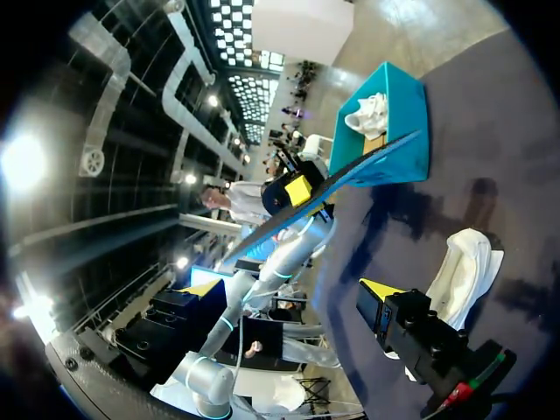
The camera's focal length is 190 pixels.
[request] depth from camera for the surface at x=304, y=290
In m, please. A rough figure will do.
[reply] 3.79 m from the camera.
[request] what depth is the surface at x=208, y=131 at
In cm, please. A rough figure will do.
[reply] 592 cm.
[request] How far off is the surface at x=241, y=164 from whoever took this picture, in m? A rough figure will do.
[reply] It's about 7.14 m away.
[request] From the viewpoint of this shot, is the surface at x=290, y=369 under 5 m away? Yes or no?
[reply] Yes
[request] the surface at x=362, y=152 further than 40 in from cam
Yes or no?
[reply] No
